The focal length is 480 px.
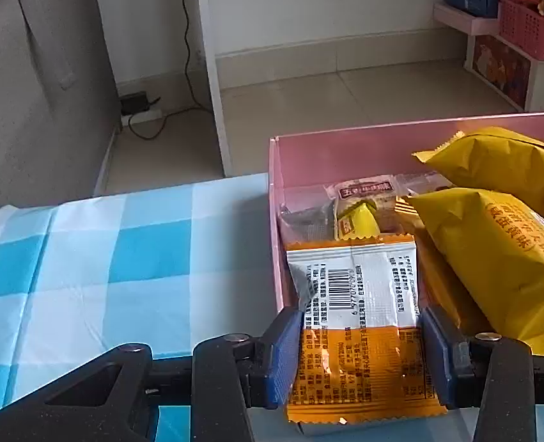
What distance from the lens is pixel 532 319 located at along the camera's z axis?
0.16m

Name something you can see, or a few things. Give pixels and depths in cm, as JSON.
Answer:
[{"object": "blue checked tablecloth", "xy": [97, 272], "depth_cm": 30.4}, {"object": "pink box", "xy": [365, 137], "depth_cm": 32.8}]

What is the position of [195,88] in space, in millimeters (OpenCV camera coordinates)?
(-190, -309, 1099)

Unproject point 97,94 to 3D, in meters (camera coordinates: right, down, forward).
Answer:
(-0.366, -0.250, 0.912)

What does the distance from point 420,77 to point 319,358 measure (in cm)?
119.9

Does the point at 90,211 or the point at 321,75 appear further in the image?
the point at 321,75

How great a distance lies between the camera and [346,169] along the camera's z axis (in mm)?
342

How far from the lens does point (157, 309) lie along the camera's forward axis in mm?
278

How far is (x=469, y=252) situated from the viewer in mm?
207

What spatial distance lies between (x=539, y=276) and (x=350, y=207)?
0.12m

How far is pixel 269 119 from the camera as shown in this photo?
108.1 centimetres

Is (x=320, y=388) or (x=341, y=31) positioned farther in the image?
(x=341, y=31)

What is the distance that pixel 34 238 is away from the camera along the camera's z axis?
335 millimetres

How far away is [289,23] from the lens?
1161 millimetres

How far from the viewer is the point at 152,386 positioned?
9.1 cm

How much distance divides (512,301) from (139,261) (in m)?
0.23

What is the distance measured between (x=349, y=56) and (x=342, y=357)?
1.21m

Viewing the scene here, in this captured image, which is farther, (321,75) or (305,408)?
(321,75)
